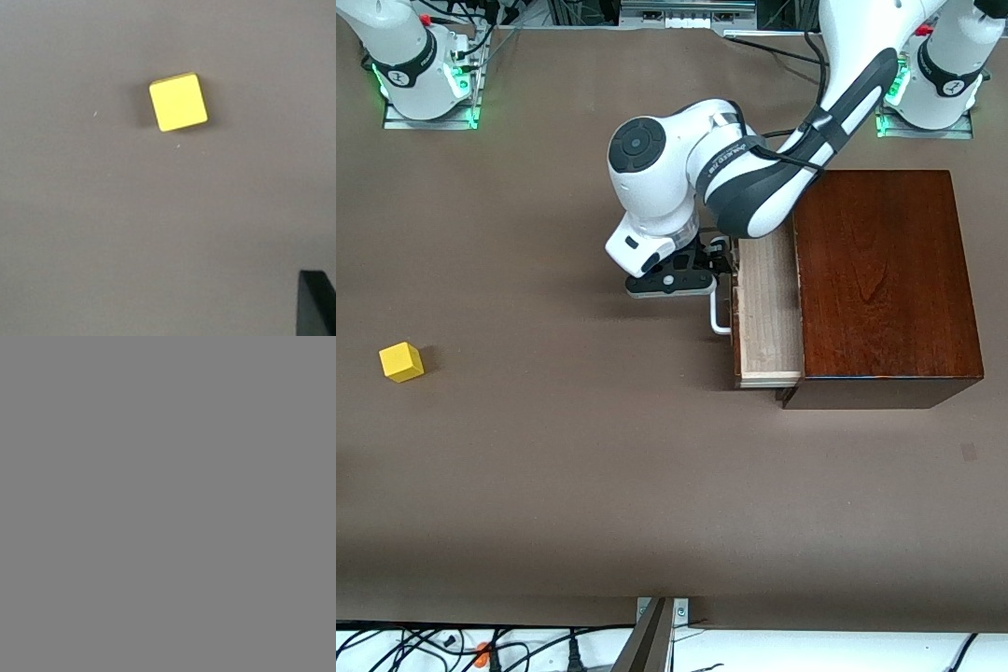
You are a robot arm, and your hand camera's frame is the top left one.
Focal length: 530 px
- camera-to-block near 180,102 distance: 53.5 centimeters.
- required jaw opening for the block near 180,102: 5.2 centimeters.
